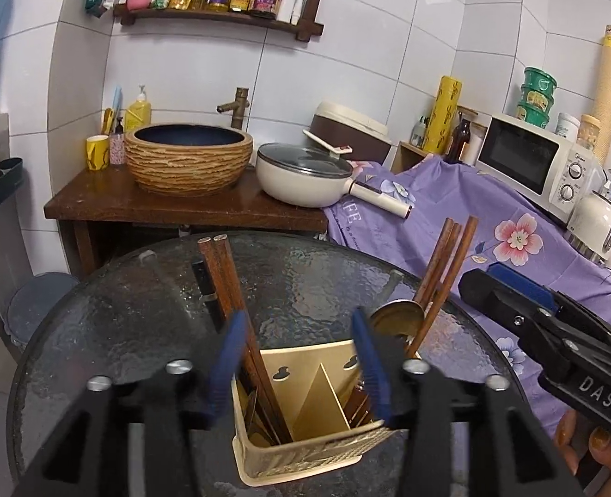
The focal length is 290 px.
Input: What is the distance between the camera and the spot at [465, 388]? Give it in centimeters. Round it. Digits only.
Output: 7
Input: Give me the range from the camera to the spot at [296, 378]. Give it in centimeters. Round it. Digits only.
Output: 21
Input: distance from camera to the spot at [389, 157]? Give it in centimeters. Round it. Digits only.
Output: 125
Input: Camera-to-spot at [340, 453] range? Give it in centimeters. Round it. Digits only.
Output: 18
